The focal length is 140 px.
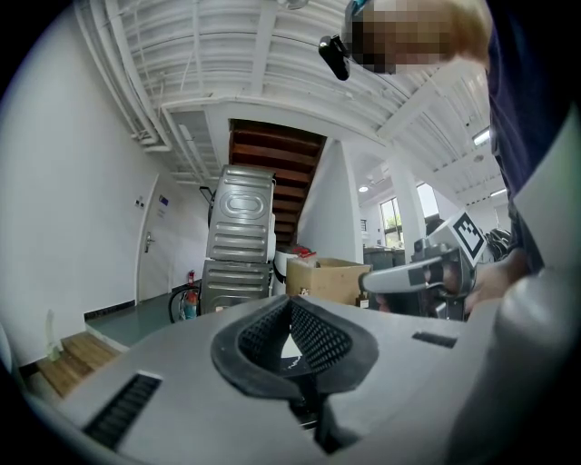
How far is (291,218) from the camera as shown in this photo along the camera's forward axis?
8.623ft

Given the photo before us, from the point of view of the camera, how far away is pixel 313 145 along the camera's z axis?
171.0cm

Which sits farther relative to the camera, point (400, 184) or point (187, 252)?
point (187, 252)

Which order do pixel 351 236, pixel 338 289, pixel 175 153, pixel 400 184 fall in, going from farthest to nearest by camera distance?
1. pixel 175 153
2. pixel 400 184
3. pixel 351 236
4. pixel 338 289

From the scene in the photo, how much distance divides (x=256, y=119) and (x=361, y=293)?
1.966 metres

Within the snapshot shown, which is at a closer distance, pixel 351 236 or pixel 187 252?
pixel 351 236

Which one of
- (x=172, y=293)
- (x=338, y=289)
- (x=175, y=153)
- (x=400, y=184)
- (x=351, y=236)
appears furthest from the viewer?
(x=172, y=293)

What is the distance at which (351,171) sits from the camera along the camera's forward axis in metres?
1.443

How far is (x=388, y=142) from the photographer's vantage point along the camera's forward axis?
1513mm

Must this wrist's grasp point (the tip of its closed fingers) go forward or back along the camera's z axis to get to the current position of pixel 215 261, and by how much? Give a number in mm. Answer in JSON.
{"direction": "forward", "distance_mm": 838}

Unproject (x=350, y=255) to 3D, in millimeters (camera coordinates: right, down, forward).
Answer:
(607, 259, 1281)

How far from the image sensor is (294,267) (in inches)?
42.65

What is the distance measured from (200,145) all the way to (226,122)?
918mm

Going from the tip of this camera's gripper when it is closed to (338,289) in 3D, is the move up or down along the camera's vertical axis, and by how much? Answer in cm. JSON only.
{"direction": "down", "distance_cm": 35.3}

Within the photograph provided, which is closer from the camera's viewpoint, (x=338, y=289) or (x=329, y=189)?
(x=338, y=289)

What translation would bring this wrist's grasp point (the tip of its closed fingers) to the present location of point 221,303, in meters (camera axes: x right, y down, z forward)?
(-0.519, 0.506, 0.785)

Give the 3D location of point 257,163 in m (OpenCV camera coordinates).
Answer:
(-0.478, -0.984, 1.870)

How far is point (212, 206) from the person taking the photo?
41.03 inches

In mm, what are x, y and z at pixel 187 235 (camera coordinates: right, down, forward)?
(-2537, 148, 2930)

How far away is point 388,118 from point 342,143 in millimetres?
810

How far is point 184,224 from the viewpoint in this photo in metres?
2.779

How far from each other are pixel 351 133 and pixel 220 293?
218.1cm

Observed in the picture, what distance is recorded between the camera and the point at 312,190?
2.242 metres

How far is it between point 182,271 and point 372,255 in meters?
3.825

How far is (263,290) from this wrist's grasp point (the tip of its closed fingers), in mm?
1003

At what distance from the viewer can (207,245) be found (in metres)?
0.953

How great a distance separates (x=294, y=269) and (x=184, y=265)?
10.516ft
